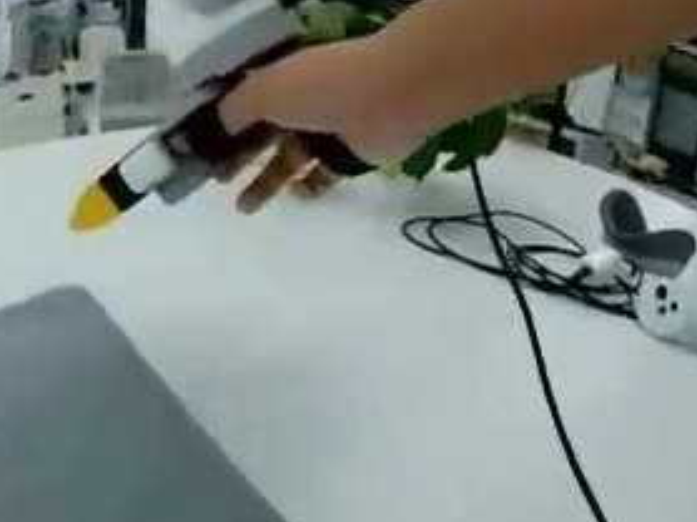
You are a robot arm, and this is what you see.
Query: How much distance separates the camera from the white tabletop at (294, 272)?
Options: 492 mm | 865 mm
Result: 492 mm
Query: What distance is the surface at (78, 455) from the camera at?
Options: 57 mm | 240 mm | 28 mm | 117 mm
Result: 240 mm
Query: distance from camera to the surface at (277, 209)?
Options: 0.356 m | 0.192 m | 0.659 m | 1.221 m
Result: 0.659 m
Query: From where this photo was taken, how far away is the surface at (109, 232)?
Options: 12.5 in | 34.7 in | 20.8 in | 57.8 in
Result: 20.8 in
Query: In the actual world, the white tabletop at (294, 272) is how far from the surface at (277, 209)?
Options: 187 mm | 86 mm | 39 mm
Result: 187 mm
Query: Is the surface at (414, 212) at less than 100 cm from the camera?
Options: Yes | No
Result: Yes
